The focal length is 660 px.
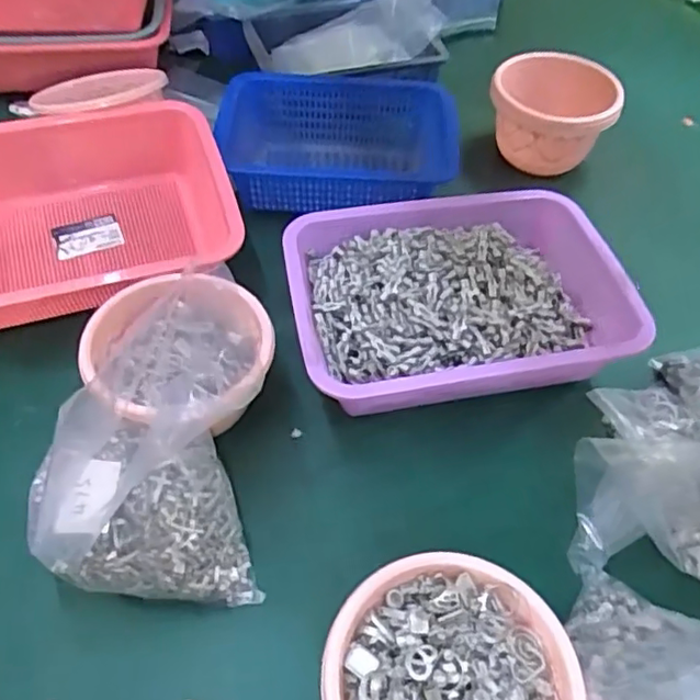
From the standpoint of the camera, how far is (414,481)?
1.826ft

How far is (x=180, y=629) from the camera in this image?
0.491m

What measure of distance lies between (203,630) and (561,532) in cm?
28.8

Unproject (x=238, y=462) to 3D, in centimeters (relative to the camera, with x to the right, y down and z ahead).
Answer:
(-9.5, 9.6, 56.0)

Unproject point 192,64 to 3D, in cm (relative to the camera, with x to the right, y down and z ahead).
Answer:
(-22.1, -40.1, 92.5)

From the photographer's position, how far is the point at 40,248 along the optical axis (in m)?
0.688

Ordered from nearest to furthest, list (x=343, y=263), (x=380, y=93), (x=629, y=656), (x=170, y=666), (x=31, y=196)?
(x=629, y=656) → (x=170, y=666) → (x=343, y=263) → (x=31, y=196) → (x=380, y=93)

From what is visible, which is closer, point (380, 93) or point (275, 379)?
point (275, 379)

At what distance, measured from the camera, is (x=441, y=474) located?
55.8 cm

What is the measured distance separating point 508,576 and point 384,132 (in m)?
0.573

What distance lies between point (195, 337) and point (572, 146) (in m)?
0.495

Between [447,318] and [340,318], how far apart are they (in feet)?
0.311

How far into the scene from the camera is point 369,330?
579 millimetres

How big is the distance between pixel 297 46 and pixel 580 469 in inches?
26.39

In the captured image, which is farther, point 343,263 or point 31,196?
point 31,196

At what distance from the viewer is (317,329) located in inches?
22.77

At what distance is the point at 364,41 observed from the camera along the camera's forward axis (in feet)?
2.984

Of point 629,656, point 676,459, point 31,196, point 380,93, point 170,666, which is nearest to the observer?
point 629,656

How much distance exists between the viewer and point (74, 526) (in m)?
0.450

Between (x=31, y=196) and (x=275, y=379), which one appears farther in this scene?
(x=31, y=196)

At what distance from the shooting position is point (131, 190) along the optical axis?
0.743 meters

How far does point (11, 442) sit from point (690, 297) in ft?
2.586

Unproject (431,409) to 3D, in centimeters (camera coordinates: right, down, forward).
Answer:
(7.4, 5.4, 59.8)
